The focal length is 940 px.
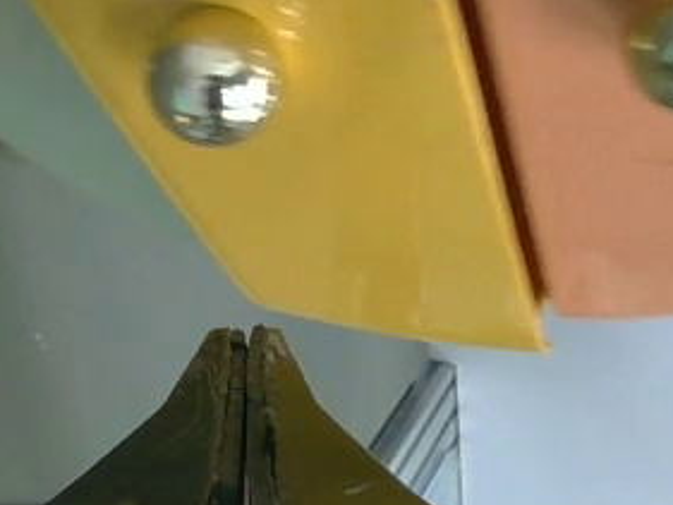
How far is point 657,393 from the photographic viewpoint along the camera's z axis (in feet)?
2.255

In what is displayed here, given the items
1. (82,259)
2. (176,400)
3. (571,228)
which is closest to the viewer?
(176,400)

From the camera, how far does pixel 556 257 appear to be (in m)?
0.207

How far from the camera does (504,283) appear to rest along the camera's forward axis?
207 millimetres

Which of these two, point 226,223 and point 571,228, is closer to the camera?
point 571,228

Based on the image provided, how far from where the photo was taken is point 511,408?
0.755 metres

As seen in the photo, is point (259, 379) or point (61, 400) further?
point (61, 400)

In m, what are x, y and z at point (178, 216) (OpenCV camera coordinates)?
(-0.044, -0.010, 0.256)

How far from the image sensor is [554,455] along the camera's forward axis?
0.758m

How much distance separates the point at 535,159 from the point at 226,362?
0.081m

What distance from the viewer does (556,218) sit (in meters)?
0.194

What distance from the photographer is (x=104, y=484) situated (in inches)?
3.31

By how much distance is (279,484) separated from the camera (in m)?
0.085

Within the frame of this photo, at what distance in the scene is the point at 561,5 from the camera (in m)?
0.144

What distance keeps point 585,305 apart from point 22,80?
0.142 metres

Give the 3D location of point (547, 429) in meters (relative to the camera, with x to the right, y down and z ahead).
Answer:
(0.162, 0.137, 0.749)

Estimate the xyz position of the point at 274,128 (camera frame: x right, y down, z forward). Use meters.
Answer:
(-0.012, -0.024, 0.178)

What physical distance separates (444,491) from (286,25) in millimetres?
672

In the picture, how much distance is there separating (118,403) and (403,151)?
23.0 cm

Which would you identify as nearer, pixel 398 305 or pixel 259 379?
pixel 259 379

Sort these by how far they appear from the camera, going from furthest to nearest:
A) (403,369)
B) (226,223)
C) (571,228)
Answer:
(403,369)
(226,223)
(571,228)

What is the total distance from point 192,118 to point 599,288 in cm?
10.9
